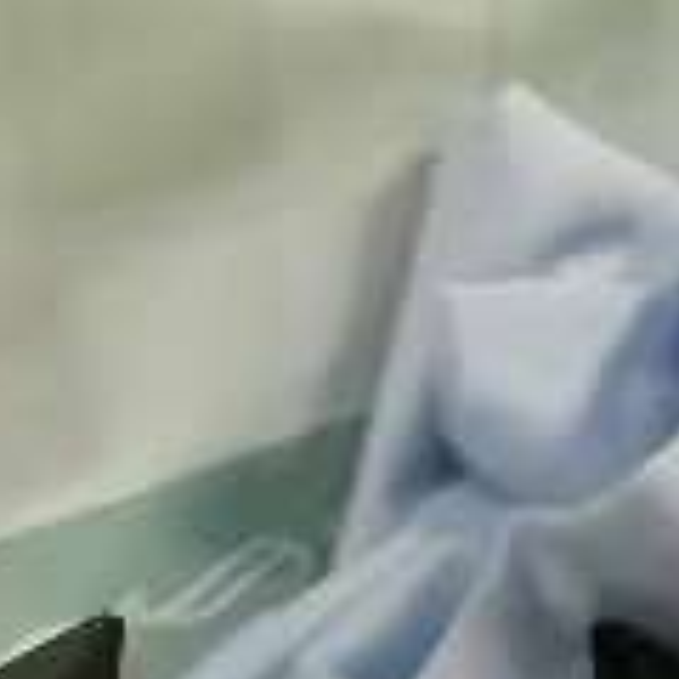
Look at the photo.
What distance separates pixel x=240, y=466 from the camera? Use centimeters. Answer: Somewhere near 20.0cm.
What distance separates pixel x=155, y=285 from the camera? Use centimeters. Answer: Somewhere near 18.8cm.
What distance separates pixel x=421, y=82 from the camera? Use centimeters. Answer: Somewhere near 21.1cm.
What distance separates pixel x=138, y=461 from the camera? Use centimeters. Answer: Somewhere near 19.0cm.
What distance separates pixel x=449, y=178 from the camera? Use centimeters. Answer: Somewhere near 21.2cm.
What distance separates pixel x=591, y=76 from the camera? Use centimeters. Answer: Somewhere near 23.2cm.
